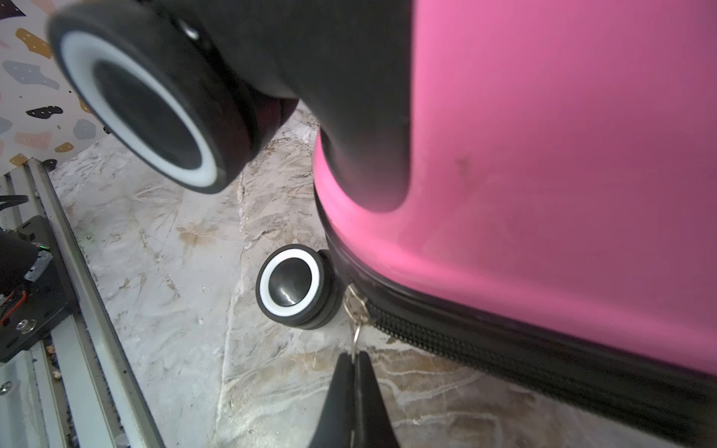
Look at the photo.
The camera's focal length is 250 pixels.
Which of the spot at (x=159, y=270) and the spot at (x=245, y=183) is at the front, depth-wise?
spot at (x=159, y=270)
Estimate depth: the spot at (x=297, y=260). Use millimetres. Number only.
193
What is the Euclidean distance between the spot at (x=65, y=173) and the spot at (x=186, y=309), in millimetres? Number only.
408
Compute the depth of the spot at (x=186, y=309) in camera coordinates. Use millimetres. Number only.
242
Tell me: the spot at (x=278, y=427) or the spot at (x=65, y=173), which is nearer the camera?
spot at (x=278, y=427)
Find the distance between the spot at (x=144, y=425) and the camera. Use millimetres. Number only.
196
From the spot at (x=159, y=270), how far is the spot at (x=245, y=183), in millimetres? Number only.
131
